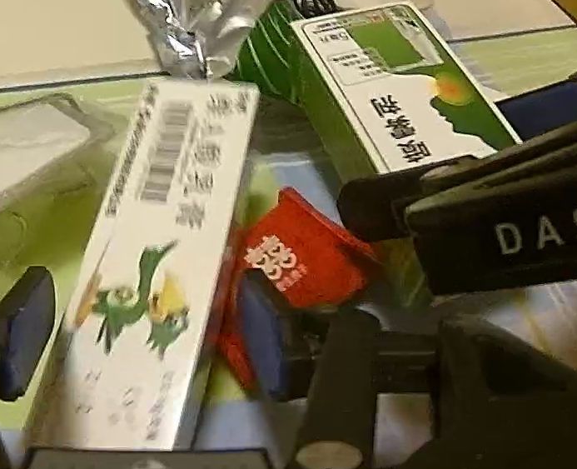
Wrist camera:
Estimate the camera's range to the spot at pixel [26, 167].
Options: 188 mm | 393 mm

188 mm

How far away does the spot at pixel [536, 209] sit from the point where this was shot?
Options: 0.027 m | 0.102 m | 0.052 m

0.102 m

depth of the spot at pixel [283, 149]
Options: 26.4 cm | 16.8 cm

26.4 cm

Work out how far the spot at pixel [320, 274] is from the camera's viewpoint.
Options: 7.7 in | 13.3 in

7.7 in

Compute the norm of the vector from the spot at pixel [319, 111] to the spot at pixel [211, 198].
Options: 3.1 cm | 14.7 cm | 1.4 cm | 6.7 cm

6.7 cm

